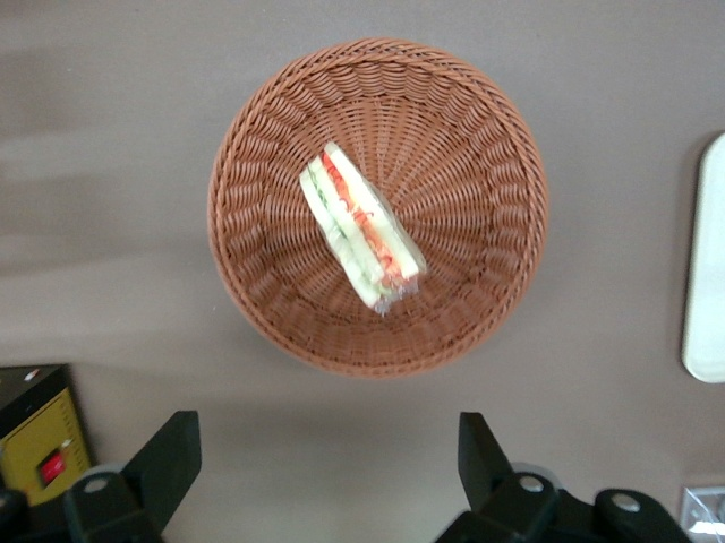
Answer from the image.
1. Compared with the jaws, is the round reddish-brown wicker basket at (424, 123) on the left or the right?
right
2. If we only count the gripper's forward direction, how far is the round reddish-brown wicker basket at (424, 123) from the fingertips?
around 25.8 cm
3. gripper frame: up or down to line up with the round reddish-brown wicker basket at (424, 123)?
up
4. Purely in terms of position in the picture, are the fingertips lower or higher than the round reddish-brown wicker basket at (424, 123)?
lower
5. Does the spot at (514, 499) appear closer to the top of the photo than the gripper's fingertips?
no
